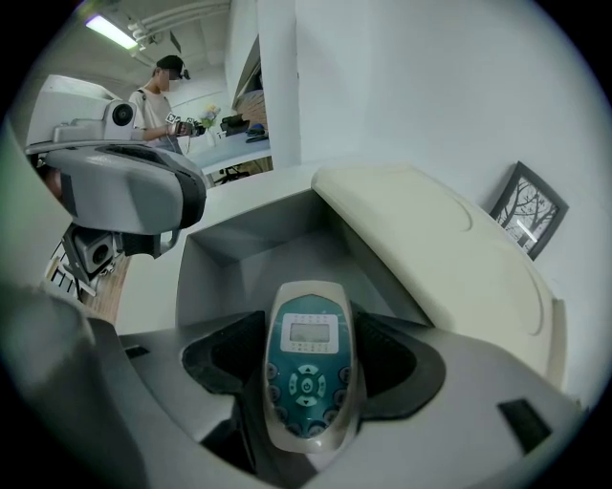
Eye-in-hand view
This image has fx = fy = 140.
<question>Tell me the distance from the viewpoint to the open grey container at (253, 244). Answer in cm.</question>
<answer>around 14.6 centimetres</answer>
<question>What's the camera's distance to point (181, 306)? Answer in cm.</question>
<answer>around 7.2 centimetres</answer>
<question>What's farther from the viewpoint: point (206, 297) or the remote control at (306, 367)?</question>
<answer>point (206, 297)</answer>
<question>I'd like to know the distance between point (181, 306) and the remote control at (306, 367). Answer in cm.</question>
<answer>around 8.6 centimetres</answer>
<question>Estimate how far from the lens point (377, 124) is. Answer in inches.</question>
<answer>around 11.8 inches</answer>
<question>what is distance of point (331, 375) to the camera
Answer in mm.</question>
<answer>around 62 millimetres</answer>
